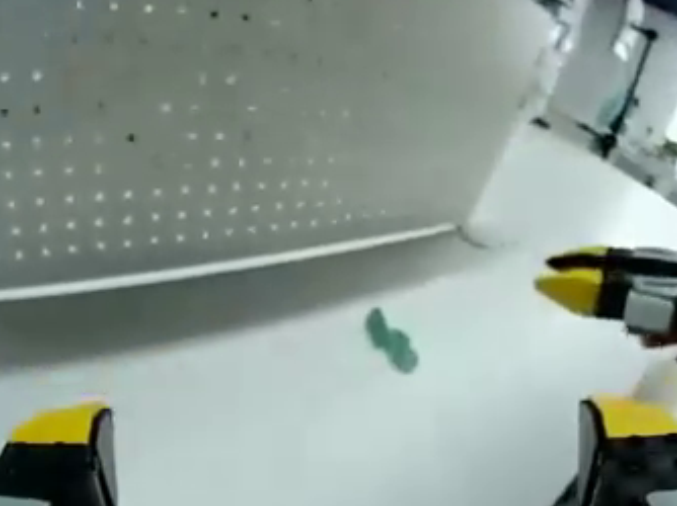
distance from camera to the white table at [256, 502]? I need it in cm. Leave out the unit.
26.1
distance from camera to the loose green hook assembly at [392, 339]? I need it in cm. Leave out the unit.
42.7
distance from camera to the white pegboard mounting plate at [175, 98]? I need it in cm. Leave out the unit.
30.2
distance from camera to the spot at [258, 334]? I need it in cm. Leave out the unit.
39.1
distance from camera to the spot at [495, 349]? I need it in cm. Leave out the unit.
46.3
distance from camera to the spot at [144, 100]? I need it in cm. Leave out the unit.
28.9
